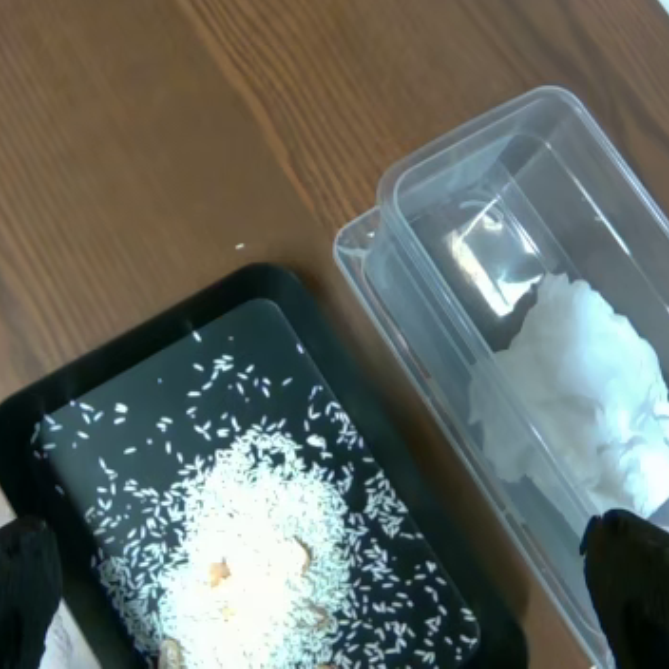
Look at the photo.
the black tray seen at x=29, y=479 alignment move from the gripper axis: Left 160 mm; down 154 mm.
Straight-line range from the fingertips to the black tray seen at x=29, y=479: 298 mm.
